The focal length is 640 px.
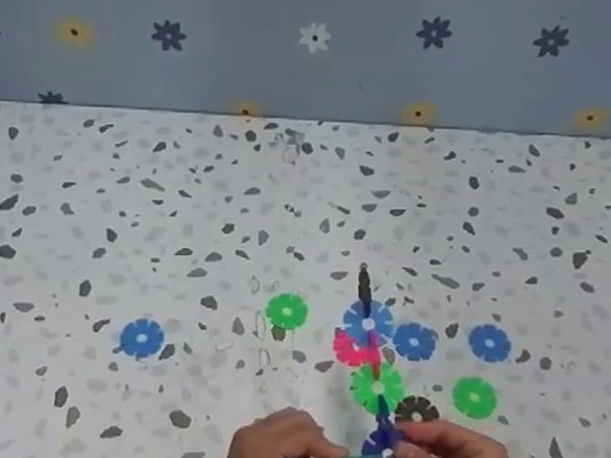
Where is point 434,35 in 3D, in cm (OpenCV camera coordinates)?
(14.2, -21.3, 74.5)

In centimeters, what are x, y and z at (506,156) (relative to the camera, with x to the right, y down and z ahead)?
(24.7, -8.7, 81.8)

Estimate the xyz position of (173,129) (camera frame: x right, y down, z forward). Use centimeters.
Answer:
(-16.2, -12.0, 79.0)

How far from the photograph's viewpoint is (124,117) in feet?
2.611

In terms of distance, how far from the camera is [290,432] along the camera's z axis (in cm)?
44.6

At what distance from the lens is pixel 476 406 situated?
60.5 cm

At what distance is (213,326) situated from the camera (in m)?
0.628

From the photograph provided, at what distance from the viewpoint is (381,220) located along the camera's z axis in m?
0.734

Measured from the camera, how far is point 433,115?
2.714ft

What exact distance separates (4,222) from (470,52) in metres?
0.552

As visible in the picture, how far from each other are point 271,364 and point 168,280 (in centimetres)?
14.2

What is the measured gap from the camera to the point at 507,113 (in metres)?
0.828

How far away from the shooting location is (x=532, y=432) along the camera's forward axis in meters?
0.594

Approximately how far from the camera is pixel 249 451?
0.432 meters
